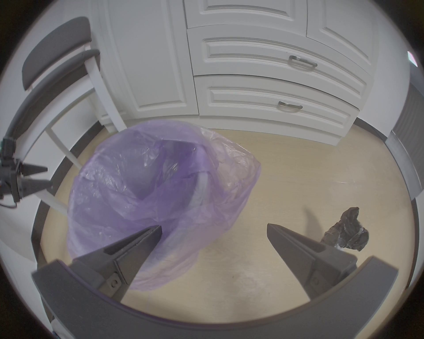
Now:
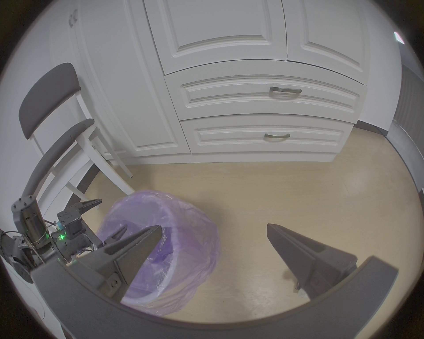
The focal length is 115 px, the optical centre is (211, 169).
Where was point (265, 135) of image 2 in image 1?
[279, 103]
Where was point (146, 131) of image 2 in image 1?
[153, 87]
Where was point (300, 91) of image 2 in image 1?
[316, 65]
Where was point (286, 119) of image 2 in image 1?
[300, 90]
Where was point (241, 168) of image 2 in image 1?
[249, 136]
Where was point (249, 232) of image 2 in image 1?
[260, 196]
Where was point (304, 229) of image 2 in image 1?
[315, 200]
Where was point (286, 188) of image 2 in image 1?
[295, 159]
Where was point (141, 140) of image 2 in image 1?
[146, 98]
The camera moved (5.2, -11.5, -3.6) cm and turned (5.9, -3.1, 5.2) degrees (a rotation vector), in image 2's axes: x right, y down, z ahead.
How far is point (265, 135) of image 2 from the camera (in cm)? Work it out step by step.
Match in image 1: (279, 103)
Lens distortion: too large to triangulate
Depth by eye ≈ 43.0 cm
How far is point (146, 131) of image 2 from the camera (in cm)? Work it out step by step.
Match in image 1: (153, 87)
Lens distortion: too large to triangulate
Depth by eye ≈ 50.2 cm
